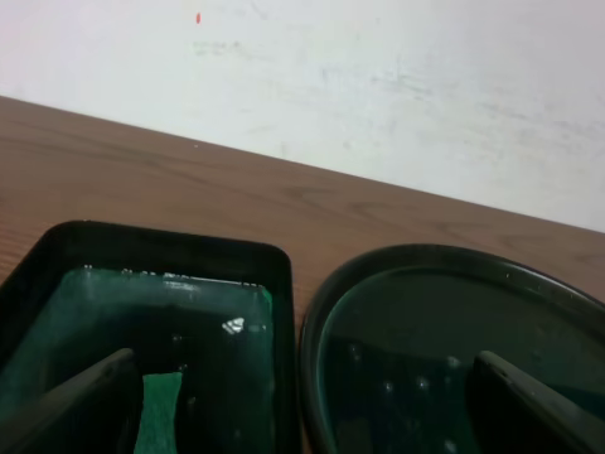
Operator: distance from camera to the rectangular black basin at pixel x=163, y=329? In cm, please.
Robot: Close to 30.1 cm.
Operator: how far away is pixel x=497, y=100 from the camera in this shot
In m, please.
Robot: I'd estimate 0.546 m.
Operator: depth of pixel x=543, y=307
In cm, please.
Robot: About 41.2 cm from the camera.
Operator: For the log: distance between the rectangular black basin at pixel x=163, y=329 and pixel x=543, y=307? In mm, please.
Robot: roughly 365 mm
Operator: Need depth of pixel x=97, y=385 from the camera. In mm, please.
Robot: About 77 mm from the camera.
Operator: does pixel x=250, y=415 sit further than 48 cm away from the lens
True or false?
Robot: false
